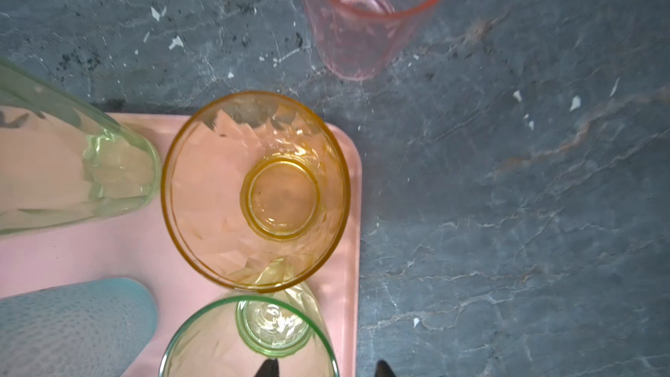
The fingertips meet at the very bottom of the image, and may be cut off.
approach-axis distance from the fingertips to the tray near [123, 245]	12 cm
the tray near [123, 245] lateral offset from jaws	16 cm left
